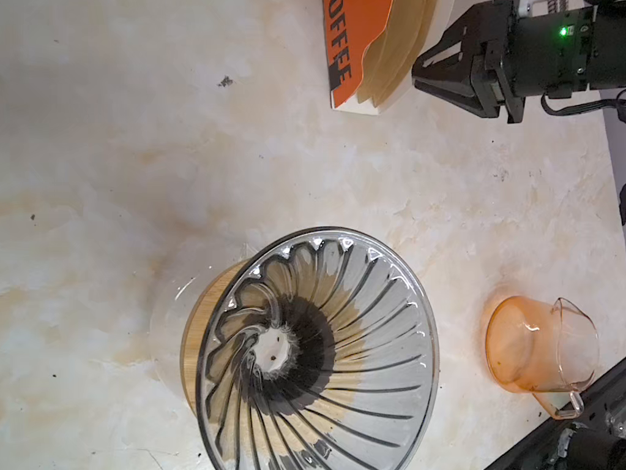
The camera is 32.4 centimeters above the table.
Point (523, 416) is 0.0 centimeters above the table.
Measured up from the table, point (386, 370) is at 15.5 centimeters.
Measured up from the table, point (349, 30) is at 3.5 centimeters.
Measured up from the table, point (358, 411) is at 14.9 centimeters.
